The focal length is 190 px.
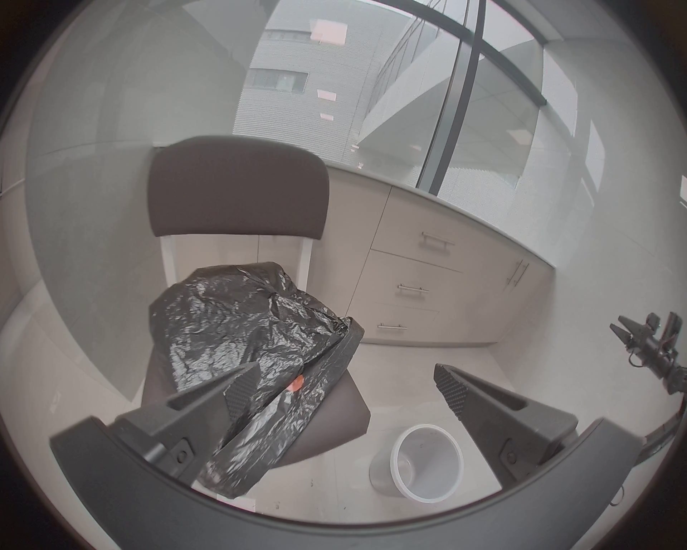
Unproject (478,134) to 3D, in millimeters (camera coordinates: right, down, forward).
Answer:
(842, -878, 819)

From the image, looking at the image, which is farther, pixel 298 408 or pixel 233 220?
pixel 233 220

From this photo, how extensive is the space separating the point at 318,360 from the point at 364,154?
1.000 meters

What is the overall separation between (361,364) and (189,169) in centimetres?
96.0

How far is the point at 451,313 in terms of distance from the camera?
0.844 m

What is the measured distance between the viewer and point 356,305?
2.501 ft

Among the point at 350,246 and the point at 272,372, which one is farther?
the point at 350,246

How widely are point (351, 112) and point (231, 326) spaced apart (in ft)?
3.526

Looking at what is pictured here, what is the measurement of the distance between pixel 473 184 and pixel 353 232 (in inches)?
39.90

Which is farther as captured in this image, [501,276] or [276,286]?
[501,276]

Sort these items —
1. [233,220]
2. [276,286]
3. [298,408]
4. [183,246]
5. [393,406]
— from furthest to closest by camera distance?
1. [393,406]
2. [183,246]
3. [276,286]
4. [233,220]
5. [298,408]

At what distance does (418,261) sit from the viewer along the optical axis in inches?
26.46

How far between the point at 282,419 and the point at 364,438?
0.567 meters

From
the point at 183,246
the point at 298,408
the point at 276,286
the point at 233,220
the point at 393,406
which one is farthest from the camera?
the point at 393,406

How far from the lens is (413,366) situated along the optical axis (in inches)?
36.20

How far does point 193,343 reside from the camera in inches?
8.94

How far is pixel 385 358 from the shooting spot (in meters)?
0.935

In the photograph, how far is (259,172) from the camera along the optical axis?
31.6 centimetres

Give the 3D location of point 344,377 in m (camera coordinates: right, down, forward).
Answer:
(0.002, 0.196, 0.331)

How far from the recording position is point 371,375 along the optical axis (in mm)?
825

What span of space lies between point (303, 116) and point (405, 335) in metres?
1.241

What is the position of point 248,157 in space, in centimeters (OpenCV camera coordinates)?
(-18.2, -22.5, 29.5)

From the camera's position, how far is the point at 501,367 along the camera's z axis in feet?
3.334
